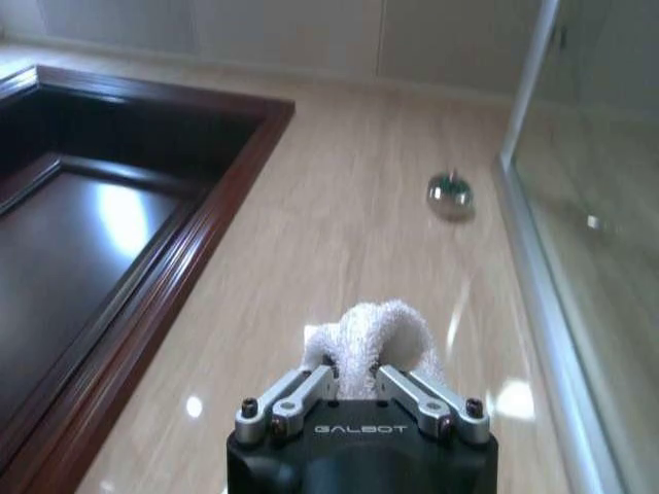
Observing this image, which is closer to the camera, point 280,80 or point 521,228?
point 521,228

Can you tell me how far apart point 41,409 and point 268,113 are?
2.152ft

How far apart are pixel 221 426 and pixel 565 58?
71.2cm

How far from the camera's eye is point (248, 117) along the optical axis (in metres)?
0.878

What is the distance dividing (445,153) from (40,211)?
984 mm

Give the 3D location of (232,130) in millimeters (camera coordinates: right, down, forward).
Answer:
(-274, -243, 894)

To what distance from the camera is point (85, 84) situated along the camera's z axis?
952 millimetres

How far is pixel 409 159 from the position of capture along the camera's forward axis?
790 millimetres

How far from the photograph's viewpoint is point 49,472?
0.323 meters

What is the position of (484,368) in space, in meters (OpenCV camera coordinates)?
(0.196, 0.116, 0.432)

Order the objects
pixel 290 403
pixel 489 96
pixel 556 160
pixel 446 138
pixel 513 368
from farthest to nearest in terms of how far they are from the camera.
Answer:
1. pixel 489 96
2. pixel 446 138
3. pixel 556 160
4. pixel 513 368
5. pixel 290 403

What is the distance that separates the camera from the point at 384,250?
1.897 feet

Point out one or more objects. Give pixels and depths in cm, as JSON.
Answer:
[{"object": "towel", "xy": [371, 345], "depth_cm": 17.1}]

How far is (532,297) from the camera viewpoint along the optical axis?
0.495 metres

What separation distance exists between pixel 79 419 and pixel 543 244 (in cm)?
66.4

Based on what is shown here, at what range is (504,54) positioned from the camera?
37.45 inches

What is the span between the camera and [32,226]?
0.752 metres

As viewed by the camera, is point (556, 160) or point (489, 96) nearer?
point (556, 160)
